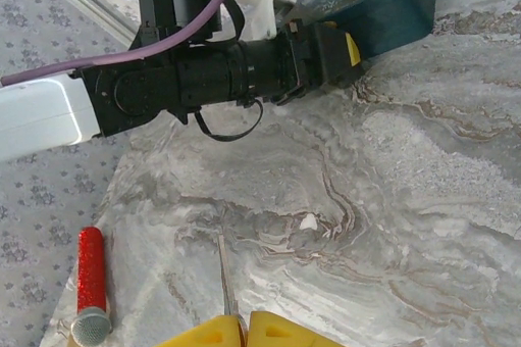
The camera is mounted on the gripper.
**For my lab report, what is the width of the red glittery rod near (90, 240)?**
Roughly 3.8 cm.

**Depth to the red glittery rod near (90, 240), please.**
Somewhere near 67.6 cm.

